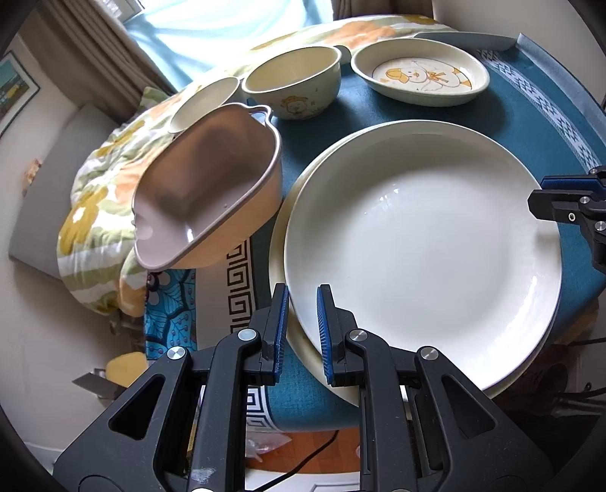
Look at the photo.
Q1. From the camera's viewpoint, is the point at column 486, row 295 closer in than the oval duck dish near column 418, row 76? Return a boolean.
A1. true

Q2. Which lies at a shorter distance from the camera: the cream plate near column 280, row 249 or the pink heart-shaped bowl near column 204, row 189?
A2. cream plate

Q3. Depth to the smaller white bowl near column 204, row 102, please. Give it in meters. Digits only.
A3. 0.279

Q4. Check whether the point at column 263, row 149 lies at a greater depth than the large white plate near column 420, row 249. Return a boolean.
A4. true

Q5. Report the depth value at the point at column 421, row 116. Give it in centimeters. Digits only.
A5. 19.6

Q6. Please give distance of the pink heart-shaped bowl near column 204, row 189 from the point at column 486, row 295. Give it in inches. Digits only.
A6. 10.8

